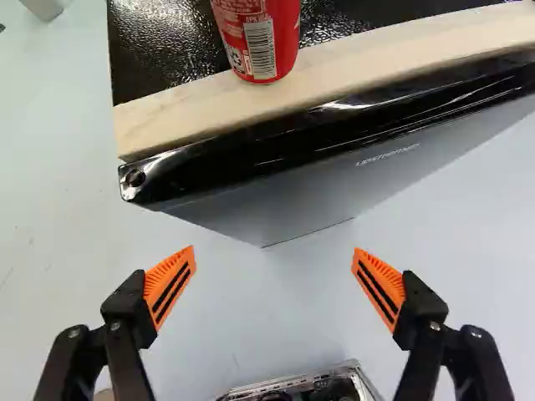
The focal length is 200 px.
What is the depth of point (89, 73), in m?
1.24
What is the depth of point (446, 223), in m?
0.92
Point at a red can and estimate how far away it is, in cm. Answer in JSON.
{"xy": [260, 38], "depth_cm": 13.1}
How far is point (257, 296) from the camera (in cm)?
86.0
